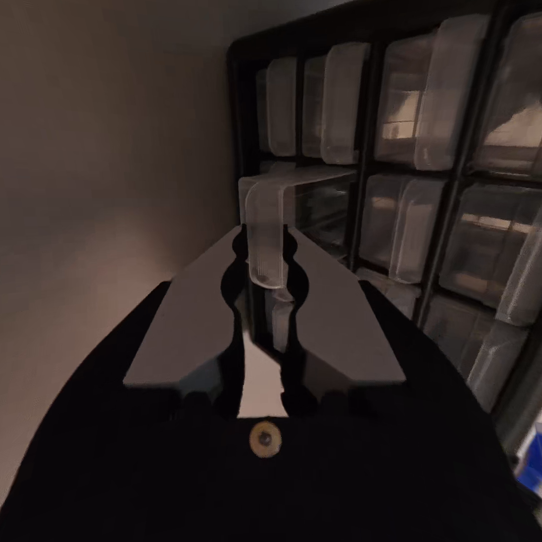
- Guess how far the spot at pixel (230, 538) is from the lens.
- 0.043 m
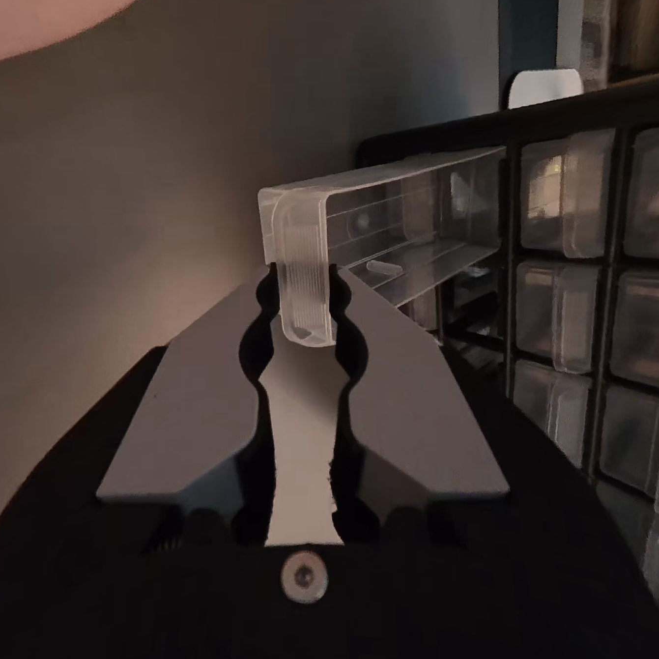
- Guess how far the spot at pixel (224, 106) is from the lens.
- 0.208 m
